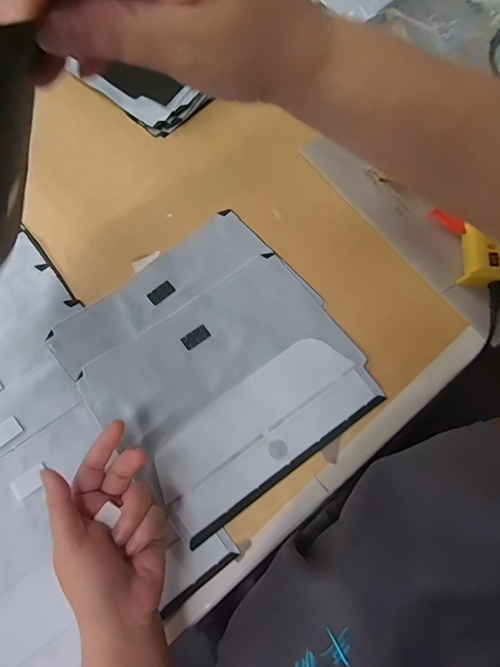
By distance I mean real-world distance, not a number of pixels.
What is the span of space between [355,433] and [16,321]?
36.7 centimetres

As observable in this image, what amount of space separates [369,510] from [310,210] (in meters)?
0.325

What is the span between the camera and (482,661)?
0.181m

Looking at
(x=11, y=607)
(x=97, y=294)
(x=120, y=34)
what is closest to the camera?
(x=120, y=34)

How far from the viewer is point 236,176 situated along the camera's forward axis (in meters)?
0.488

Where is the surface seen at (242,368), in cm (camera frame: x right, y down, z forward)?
(-0.8, 3.5, 41.2)

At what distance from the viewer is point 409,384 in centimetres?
41.9

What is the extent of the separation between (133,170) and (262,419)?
1.087ft

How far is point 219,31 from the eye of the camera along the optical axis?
161 mm

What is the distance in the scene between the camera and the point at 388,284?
450mm

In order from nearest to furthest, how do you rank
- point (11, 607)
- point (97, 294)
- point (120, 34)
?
point (120, 34), point (11, 607), point (97, 294)

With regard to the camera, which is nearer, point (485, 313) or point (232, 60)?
point (232, 60)

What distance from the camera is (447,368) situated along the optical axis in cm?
42.7

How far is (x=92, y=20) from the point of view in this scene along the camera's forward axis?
0.475 ft

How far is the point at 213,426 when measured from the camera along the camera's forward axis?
1.288 feet

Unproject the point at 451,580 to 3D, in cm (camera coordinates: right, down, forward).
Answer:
(10.2, 12.6, 21.5)

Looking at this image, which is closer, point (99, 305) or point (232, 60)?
point (232, 60)

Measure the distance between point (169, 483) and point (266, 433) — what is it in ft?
0.335

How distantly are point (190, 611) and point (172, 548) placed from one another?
5.2 centimetres

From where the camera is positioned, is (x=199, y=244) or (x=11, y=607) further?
(x=199, y=244)

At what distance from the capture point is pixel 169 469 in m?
0.372

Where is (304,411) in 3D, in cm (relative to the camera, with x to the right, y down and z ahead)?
(5.2, 7.7, 40.3)

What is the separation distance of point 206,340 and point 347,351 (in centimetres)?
14.5
